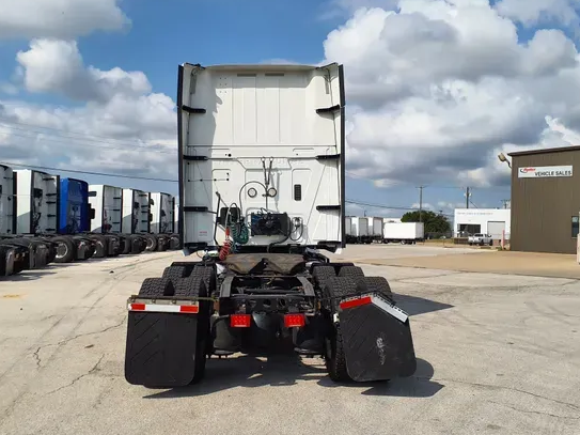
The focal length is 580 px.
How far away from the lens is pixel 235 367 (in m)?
6.97

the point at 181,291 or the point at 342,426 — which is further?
the point at 181,291

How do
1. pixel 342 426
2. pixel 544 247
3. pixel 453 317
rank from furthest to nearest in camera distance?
1. pixel 544 247
2. pixel 453 317
3. pixel 342 426

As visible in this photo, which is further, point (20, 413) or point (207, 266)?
point (207, 266)

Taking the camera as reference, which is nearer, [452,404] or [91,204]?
[452,404]

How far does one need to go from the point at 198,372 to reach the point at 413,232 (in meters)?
71.2

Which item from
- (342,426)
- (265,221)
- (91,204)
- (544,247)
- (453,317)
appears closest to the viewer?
(342,426)

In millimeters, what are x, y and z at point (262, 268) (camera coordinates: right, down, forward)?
(-356, 655, 7399)

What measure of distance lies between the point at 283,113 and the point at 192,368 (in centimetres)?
471

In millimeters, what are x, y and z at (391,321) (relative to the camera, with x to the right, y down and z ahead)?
(1003, 1026, 5772)

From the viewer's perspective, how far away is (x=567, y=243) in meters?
35.4

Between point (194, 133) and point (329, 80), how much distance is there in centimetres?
223

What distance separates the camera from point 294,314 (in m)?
5.92

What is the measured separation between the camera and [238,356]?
24.8 feet

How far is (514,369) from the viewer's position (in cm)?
695

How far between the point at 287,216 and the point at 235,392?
3642 millimetres

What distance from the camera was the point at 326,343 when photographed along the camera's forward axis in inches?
250

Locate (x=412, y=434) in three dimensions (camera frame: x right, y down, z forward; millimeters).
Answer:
(981, 1735, 4661)

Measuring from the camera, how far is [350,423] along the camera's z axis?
4897 millimetres

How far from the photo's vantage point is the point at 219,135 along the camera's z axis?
9.00 m

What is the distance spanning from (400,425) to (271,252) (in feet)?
14.7

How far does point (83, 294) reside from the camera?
13.6 metres

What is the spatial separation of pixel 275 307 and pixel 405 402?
162 cm
